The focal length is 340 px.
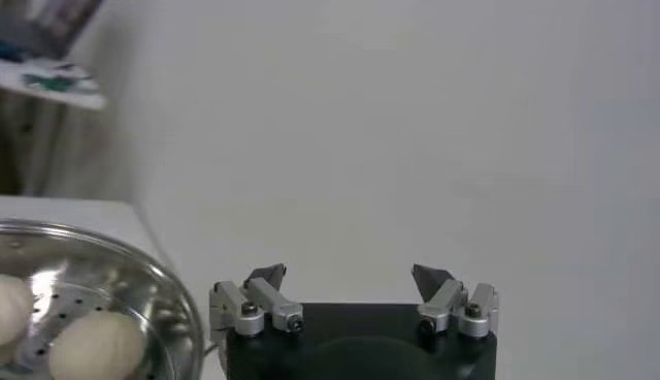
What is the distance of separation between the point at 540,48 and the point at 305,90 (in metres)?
0.31

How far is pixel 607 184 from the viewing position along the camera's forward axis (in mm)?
285

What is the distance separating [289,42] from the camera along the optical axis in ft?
1.79

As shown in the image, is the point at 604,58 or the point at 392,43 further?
the point at 392,43

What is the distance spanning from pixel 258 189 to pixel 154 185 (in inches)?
15.71

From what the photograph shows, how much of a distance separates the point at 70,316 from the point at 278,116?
37.4 centimetres

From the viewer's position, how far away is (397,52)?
417 mm

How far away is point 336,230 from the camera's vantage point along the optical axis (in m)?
0.46

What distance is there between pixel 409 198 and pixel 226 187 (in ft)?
1.23

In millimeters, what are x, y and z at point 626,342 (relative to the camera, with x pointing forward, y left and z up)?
(275, -240, -123)

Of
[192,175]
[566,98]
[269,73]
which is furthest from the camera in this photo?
[192,175]

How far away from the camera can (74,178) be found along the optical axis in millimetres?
1195

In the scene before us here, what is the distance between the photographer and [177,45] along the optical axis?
0.81m

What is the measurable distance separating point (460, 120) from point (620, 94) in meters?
0.13

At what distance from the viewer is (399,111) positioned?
413mm

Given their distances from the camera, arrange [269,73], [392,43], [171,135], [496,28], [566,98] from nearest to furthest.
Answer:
[566,98]
[496,28]
[392,43]
[269,73]
[171,135]

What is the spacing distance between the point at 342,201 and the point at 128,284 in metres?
0.27

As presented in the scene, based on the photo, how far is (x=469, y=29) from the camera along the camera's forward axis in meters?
0.36

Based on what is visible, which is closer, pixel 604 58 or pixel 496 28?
pixel 604 58

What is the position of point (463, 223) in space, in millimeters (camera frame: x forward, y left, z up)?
(359, -138, -34)

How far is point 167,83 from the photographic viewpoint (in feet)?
2.69

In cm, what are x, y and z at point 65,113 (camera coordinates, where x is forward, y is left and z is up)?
(128.4, 103.0, 30.1)

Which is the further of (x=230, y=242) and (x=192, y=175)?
(x=192, y=175)
